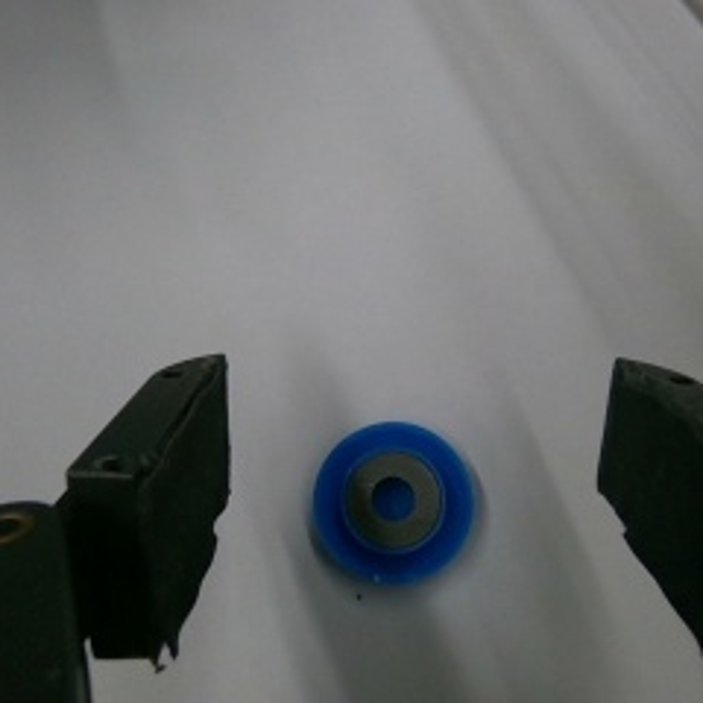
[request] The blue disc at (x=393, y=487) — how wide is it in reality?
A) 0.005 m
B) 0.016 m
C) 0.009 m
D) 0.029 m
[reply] D
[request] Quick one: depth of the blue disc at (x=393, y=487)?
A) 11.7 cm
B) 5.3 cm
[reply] A
